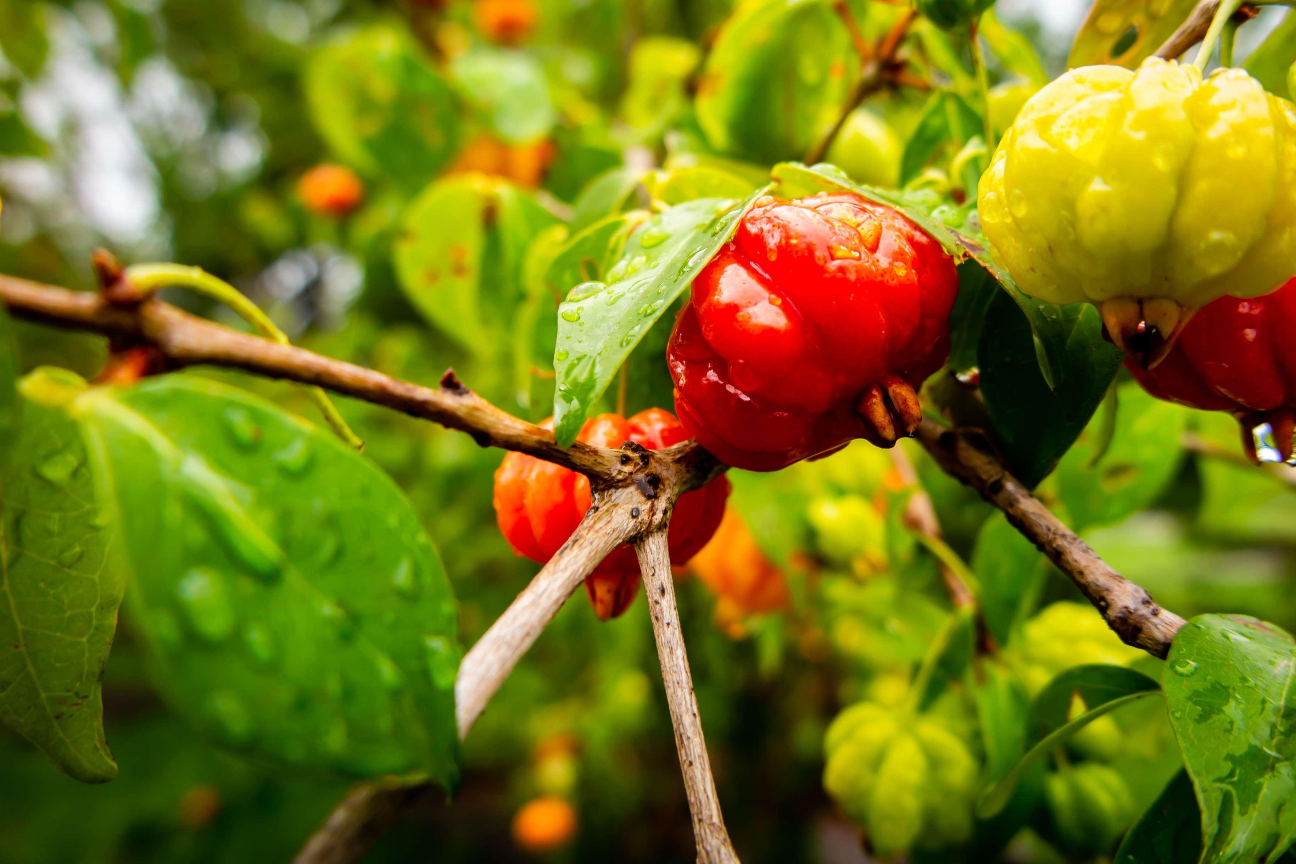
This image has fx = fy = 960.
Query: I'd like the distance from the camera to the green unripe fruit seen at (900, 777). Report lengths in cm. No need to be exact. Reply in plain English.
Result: Looking through the camera, the green unripe fruit seen at (900, 777) is about 12 centimetres away.
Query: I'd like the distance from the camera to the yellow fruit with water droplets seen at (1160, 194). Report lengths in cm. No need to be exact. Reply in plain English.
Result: Looking through the camera, the yellow fruit with water droplets seen at (1160, 194) is about 6 centimetres away.
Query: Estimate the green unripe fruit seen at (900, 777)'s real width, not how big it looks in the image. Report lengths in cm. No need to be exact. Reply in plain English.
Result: Measured across, the green unripe fruit seen at (900, 777) comes to 2 centimetres.
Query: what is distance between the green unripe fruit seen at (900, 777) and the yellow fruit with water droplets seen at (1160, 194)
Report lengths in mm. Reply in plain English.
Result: Straight-line distance, the green unripe fruit seen at (900, 777) to the yellow fruit with water droplets seen at (1160, 194): 82 millimetres.
